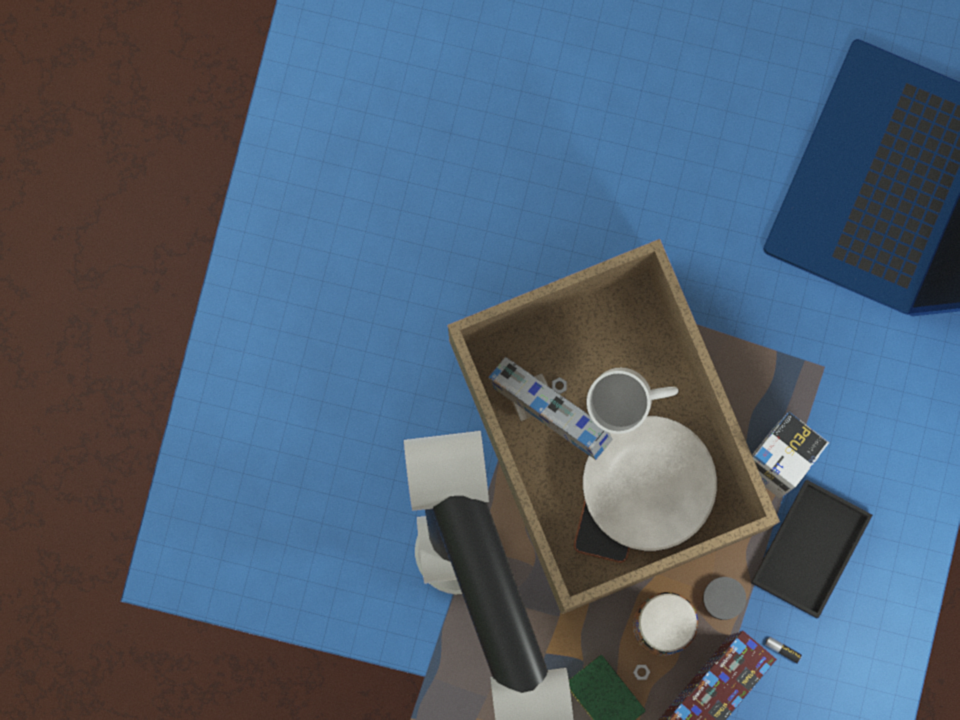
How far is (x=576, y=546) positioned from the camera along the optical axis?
3.88 metres

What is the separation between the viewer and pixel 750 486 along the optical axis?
3.77 m

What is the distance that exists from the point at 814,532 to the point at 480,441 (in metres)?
0.63

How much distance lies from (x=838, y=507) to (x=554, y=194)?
575mm

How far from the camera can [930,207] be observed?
393.8 centimetres

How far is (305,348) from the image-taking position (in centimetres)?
393.1

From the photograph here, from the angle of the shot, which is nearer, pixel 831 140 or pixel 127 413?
pixel 831 140

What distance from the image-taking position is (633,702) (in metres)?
3.84

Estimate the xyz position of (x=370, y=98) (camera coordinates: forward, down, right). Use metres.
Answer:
(3.973, -0.360, -0.151)

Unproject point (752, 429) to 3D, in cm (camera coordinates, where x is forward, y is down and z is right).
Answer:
(391.4, 9.4, 36.9)

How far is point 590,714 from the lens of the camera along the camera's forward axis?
383.5cm

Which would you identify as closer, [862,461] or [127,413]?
[862,461]

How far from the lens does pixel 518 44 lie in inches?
156.75

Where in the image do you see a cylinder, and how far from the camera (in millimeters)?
(724, 598), 3861 millimeters

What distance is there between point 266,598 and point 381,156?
0.62 metres

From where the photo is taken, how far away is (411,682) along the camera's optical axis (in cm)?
472.0

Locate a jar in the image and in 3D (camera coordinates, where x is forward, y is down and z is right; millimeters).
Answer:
[665, 624], at (3757, 344, 241)

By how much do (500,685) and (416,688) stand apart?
4.019 ft
